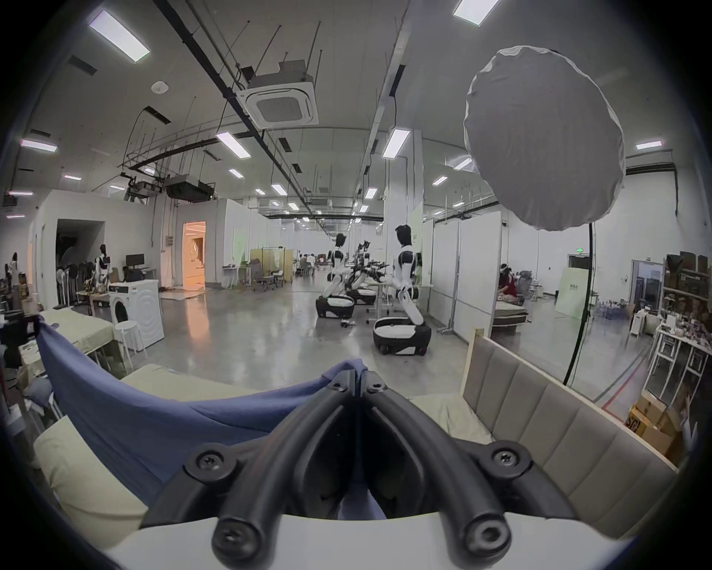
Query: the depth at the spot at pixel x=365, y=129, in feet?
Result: I'd estimate 18.2 feet.
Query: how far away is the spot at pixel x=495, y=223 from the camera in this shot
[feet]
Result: Roughly 6.8 feet.
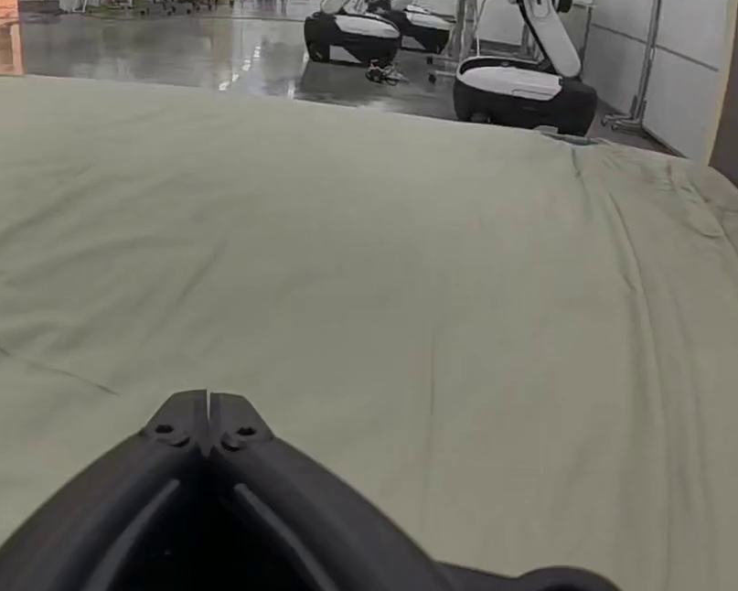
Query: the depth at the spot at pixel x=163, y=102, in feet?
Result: I'd estimate 2.7 feet.
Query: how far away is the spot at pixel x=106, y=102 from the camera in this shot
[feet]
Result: Roughly 2.6 feet.
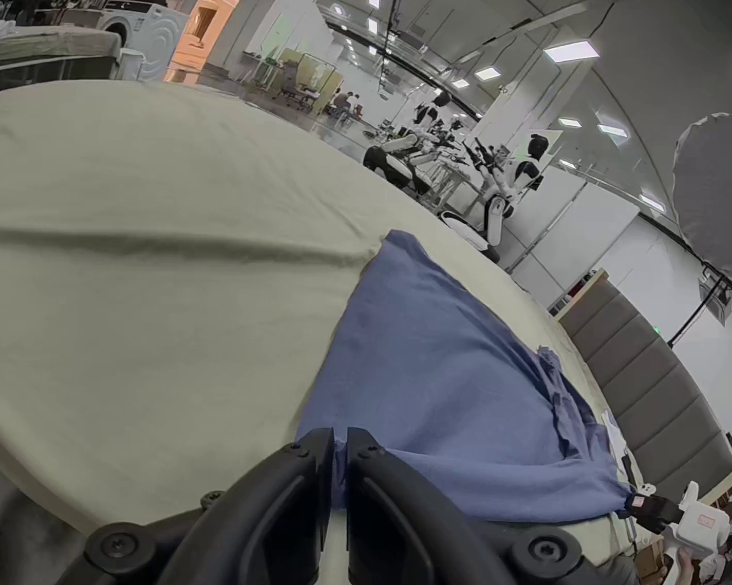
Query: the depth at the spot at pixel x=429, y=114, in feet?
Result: I'd estimate 11.0 feet.
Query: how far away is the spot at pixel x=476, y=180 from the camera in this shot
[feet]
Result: Roughly 12.1 feet.
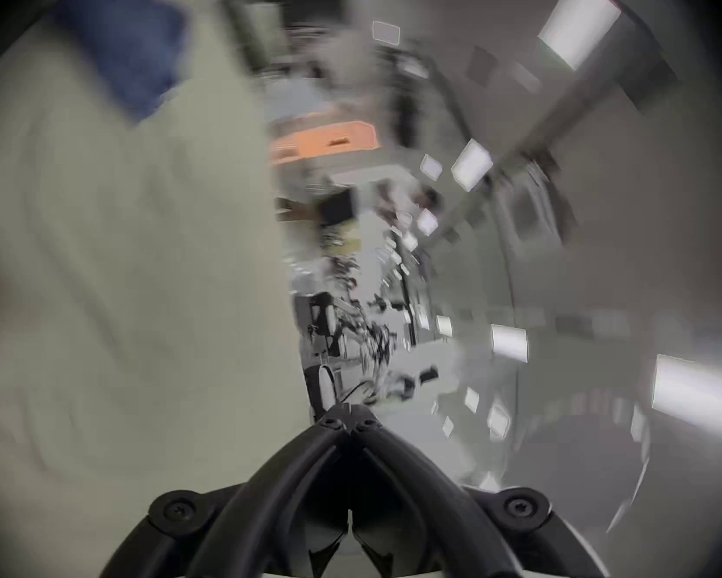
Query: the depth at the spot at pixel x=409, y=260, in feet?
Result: I'd estimate 26.9 feet.
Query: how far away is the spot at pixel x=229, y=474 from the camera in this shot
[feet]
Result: Roughly 1.1 feet.
